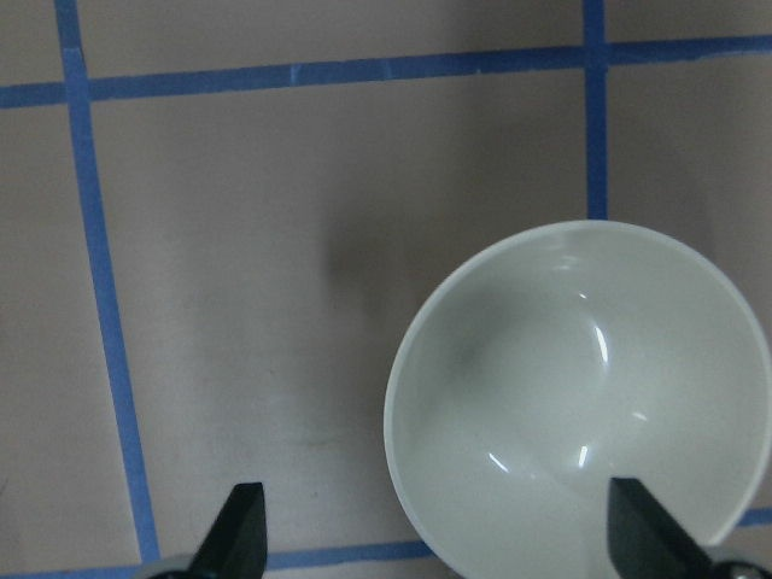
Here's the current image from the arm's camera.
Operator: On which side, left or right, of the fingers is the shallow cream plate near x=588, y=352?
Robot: Right.
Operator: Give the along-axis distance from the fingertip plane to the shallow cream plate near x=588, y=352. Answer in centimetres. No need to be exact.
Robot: 12 centimeters.
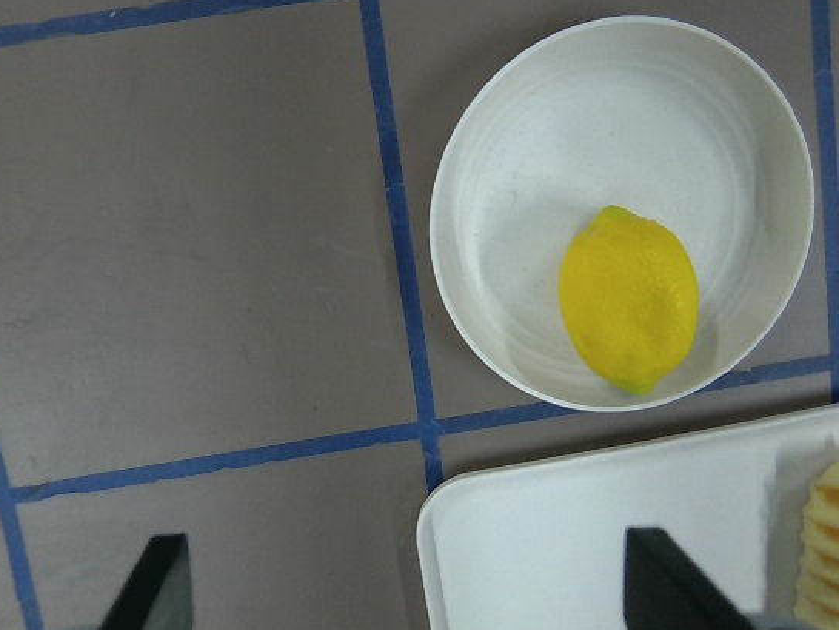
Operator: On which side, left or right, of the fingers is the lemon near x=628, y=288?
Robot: Right.
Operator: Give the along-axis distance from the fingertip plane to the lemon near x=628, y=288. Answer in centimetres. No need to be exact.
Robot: 18 centimeters.
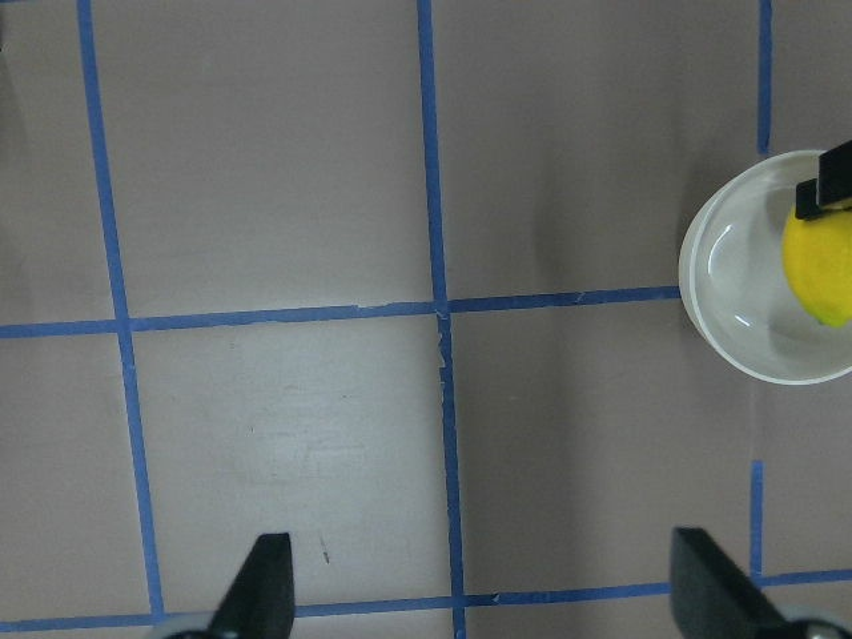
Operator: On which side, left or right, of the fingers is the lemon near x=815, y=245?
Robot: Right.
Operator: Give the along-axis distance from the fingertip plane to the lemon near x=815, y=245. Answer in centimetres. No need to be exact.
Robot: 22 centimeters.
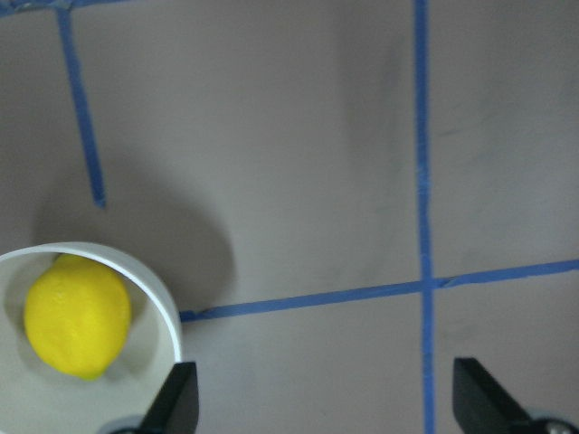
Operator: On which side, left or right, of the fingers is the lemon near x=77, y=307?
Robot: Left.
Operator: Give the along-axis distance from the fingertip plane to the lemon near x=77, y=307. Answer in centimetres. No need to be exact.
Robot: 11 centimeters.
